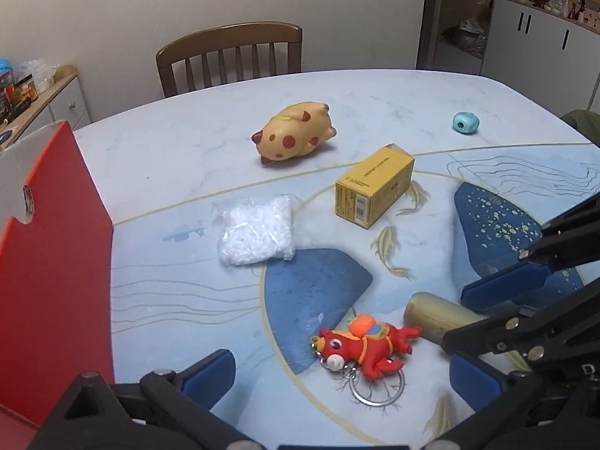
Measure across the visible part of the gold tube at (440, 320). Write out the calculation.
Physical size ≈ 2.4 cm
Edge pixels: (430, 340), (450, 301)
Apparent size = √((450 - 430)² + (340 - 301)²) = 44 px
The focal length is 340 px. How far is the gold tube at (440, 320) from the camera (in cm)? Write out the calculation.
Depth = focal length × physical size / apparent size = 340 × 2.4 / 44 = 18.5 cm
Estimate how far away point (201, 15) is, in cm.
74.4
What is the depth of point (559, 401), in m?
0.079
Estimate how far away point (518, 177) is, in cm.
31.1
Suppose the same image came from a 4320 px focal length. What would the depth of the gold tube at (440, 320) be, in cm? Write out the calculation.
Depth = focal length × physical size / apparent size = 4320 × 2.4 / 44 = 235.6 cm
